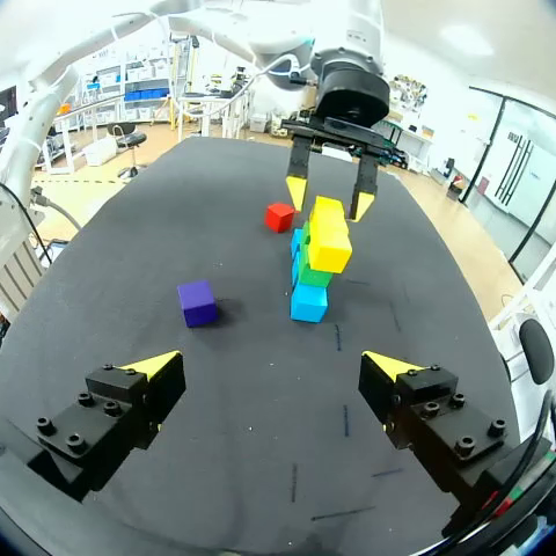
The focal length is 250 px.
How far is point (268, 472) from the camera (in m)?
0.140
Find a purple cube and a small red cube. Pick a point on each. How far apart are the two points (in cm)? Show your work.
Purple cube: pixel (197, 300), depth ~ 21.0 cm
Small red cube: pixel (279, 214), depth ~ 34.1 cm
Difference across the image ~ 12.8 cm
Depth difference = 34.1 - 21.0 = 13.1 cm
Straight-line distance = sqrt(difference across the image**2 + depth difference**2) = sqrt(12.8**2 + 13.1**2) = 18.3 cm
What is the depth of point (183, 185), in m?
0.411
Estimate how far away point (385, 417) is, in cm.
7.1
